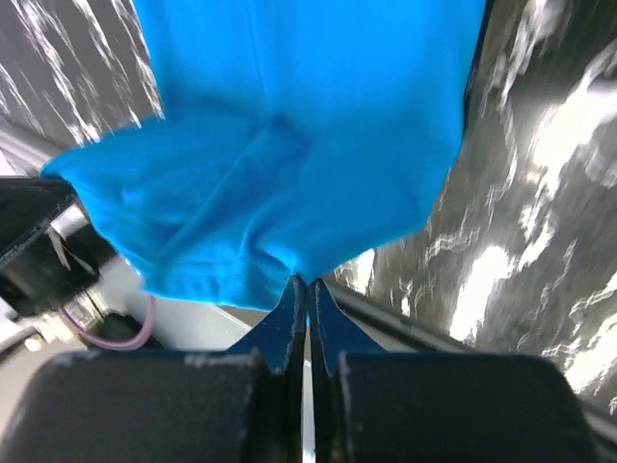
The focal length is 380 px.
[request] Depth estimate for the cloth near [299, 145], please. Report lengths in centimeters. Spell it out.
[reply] Twenty-three centimetres
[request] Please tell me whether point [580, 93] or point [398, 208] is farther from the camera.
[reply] Point [398, 208]
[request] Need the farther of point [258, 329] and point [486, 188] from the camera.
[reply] Point [486, 188]
